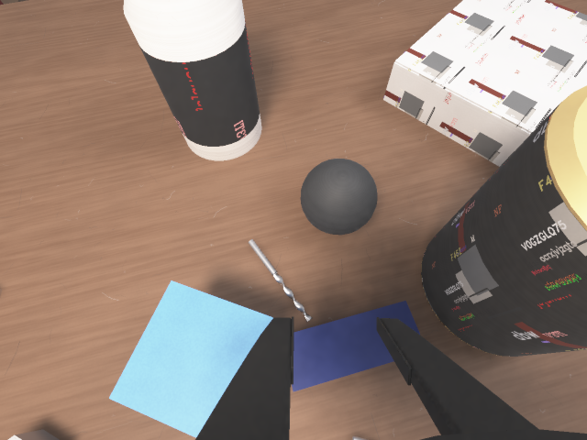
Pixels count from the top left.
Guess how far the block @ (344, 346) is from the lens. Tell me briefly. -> Looks like 14.3 centimetres.
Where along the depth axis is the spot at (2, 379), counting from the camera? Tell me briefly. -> It's 16.1 centimetres away.
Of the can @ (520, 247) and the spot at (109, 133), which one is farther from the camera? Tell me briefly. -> Farther: the spot at (109, 133)
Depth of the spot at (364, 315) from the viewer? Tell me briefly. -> About 14.9 centimetres from the camera.
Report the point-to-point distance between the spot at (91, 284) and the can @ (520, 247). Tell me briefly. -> The distance is about 20.6 centimetres.
